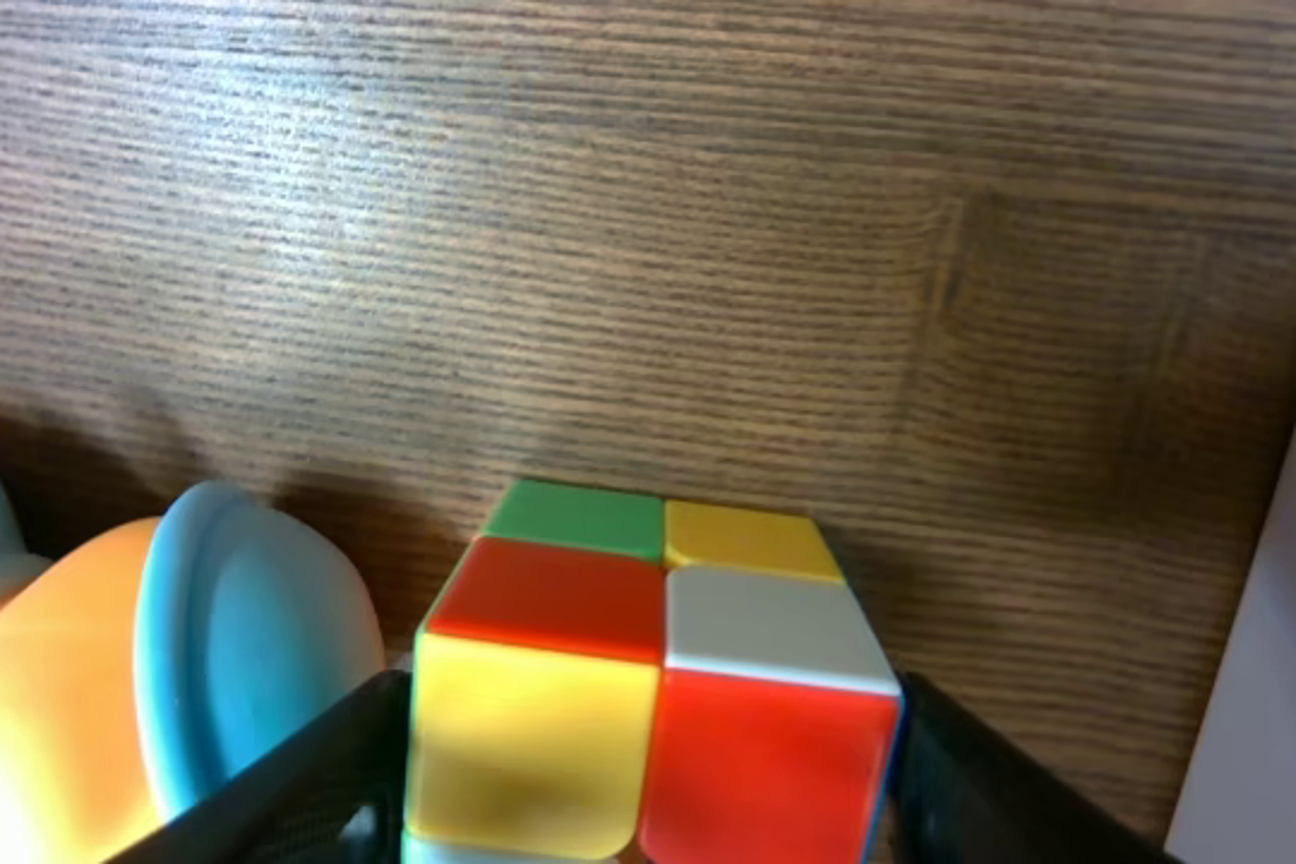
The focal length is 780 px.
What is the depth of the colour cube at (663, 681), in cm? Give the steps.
Physical size ≈ 4.9 cm
Endpoints: (417, 666), (900, 697)
Size in pixels = √((900 − 417)² + (697 − 666)²) = 484 px
Depth = focal length × physical size ÷ size in pixels = 780 × 4.9 ÷ 484 = 7.9 cm
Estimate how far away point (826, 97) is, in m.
0.111
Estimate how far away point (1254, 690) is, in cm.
12.1
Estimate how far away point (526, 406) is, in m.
0.124
